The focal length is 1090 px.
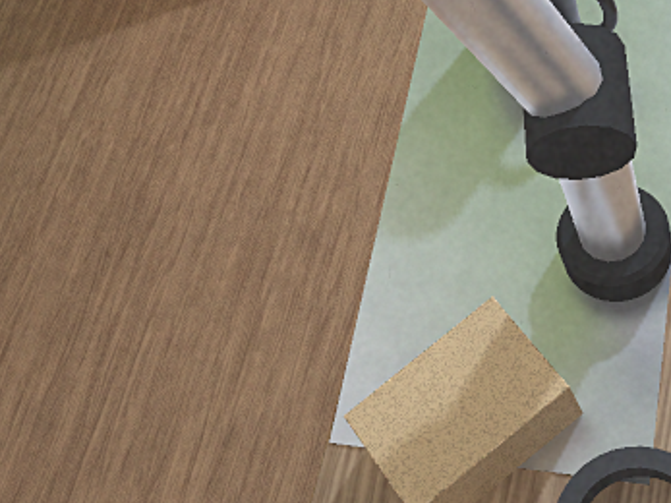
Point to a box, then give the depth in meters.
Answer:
[463, 414], 0.644 meters

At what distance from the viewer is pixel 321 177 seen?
6.417 feet

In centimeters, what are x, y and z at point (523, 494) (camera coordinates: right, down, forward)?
(11.6, 14.9, 67.3)

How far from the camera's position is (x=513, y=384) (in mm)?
641

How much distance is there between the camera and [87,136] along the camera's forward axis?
217.5cm

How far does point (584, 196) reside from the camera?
0.60 meters

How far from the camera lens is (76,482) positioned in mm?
1873

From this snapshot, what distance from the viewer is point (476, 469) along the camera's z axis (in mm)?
637

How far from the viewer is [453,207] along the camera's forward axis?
30.21 inches

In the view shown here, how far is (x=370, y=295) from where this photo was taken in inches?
30.00
